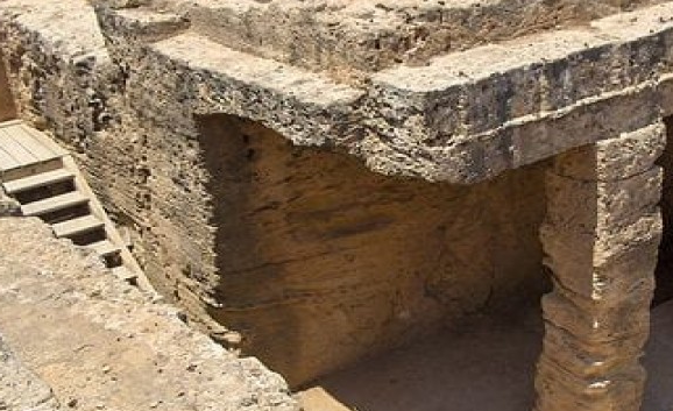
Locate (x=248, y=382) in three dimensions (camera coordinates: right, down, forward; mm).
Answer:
(-277, 558, 3010)

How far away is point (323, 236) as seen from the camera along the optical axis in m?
7.20

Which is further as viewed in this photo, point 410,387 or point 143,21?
point 410,387

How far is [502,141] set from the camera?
5.18 meters

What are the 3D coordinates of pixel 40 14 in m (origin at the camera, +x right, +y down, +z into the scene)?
(-2.63, -1.70, 8.51)

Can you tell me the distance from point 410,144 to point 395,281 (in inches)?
116

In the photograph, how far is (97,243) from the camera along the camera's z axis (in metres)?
7.64

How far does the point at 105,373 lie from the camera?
2989mm

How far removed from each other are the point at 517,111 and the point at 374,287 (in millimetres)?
2827

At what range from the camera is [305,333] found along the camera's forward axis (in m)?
7.45

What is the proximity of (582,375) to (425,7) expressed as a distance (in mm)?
2764

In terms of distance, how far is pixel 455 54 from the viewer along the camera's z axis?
5.41m

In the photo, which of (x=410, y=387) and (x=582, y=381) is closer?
(x=582, y=381)

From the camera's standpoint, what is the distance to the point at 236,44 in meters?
6.16

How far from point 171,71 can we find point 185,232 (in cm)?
121

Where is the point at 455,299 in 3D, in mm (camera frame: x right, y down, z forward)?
(1053, 831, 8314)

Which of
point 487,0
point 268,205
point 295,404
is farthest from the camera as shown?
point 268,205

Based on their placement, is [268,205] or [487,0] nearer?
[487,0]

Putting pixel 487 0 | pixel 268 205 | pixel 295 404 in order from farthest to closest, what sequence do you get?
pixel 268 205, pixel 487 0, pixel 295 404

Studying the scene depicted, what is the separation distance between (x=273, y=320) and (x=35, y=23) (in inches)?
133

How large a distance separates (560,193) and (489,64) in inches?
48.2

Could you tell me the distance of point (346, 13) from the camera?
5468mm

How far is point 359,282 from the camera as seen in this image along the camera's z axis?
24.9ft
